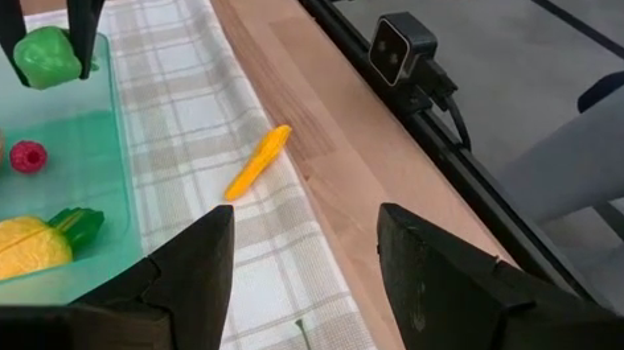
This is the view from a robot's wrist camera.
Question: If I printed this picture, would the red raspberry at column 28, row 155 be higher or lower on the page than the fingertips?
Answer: higher

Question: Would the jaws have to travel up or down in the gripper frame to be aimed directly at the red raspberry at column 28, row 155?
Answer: down

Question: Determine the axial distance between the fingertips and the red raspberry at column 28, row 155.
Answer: 177 mm

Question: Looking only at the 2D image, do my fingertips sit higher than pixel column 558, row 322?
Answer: yes

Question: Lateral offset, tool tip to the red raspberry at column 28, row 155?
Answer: 170 mm left

